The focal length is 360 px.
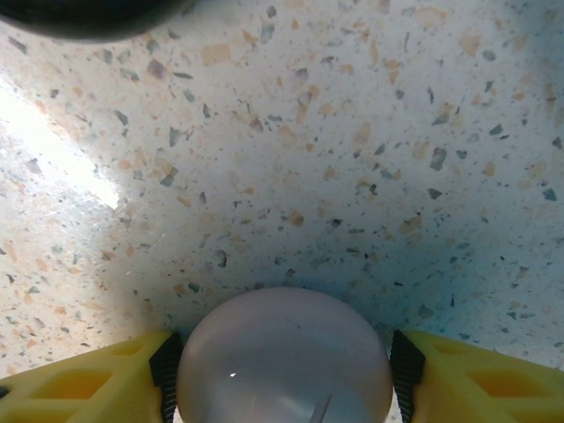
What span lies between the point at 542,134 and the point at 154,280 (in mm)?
91

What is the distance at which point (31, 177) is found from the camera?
0.242 ft

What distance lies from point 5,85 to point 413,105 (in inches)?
3.06

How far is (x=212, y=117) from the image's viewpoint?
2.77 inches

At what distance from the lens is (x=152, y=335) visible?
85 mm

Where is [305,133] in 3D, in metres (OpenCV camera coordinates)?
(0.005, -0.016, 0.072)

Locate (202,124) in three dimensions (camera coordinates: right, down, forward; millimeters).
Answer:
(-16, -17, 71)

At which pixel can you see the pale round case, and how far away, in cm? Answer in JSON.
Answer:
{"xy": [283, 362], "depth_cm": 7.2}

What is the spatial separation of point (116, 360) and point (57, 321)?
0.03 metres

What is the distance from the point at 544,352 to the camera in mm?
99

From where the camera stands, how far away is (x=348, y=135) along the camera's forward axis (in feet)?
0.24

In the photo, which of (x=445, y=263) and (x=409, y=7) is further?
(x=445, y=263)

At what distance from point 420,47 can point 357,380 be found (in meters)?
0.07

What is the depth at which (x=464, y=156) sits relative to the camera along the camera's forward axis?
2.98 inches

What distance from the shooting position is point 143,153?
0.07 metres

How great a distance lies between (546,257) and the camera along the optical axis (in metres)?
0.09
